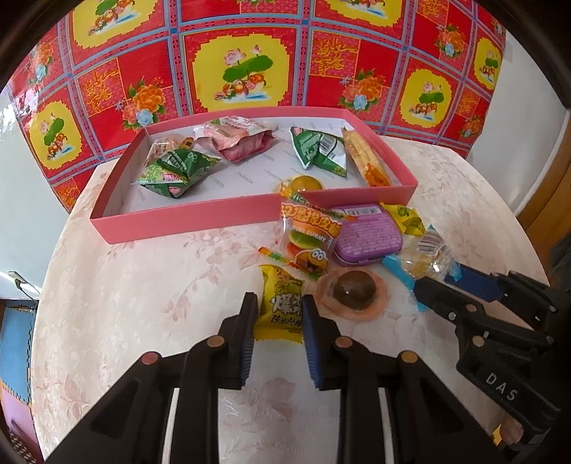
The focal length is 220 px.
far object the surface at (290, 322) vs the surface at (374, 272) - The surface at (374, 272)
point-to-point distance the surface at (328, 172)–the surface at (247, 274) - 13.2cm
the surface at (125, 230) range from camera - 13.9cm
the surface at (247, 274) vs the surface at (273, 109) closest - The surface at (247, 274)
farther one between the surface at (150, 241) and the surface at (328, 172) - The surface at (328, 172)
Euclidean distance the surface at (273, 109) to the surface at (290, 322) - 25.3cm
